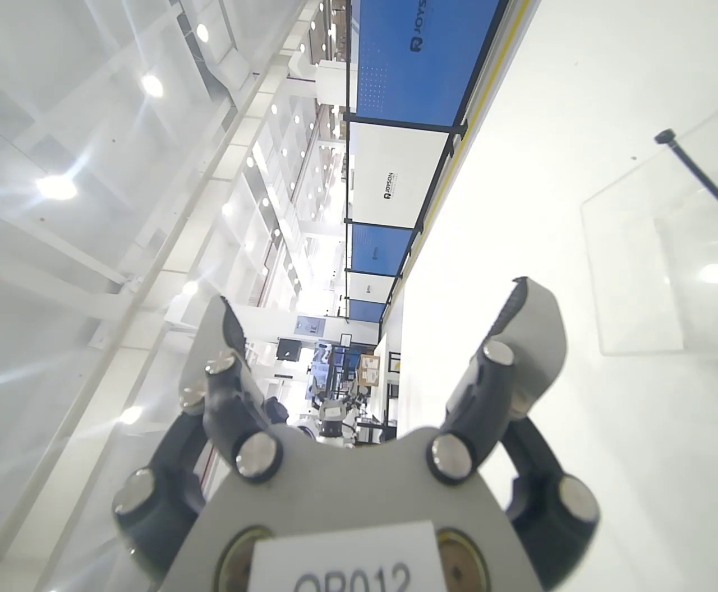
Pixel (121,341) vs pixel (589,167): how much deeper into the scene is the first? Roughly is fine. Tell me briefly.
Along the optical axis, pixel (121,341) is offset behind pixel (589,167) by 3.4 m.

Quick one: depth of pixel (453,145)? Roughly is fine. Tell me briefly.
The depth of pixel (453,145) is 2.4 m.

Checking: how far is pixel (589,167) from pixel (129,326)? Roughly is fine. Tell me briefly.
Pixel (129,326) lies at a distance from pixel (589,167) of about 5.1 m.

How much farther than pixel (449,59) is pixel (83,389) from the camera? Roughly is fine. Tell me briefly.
Pixel (83,389) is more remote from the camera than pixel (449,59) by 1.4 m.

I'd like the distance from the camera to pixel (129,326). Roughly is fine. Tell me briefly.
Pixel (129,326) appears at a camera distance of 3.7 m.

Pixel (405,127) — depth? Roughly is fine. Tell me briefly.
The camera sees pixel (405,127) at a depth of 2.3 m.

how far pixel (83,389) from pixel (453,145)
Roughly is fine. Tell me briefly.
The distance of pixel (83,389) from pixel (453,145) is about 5.3 m.

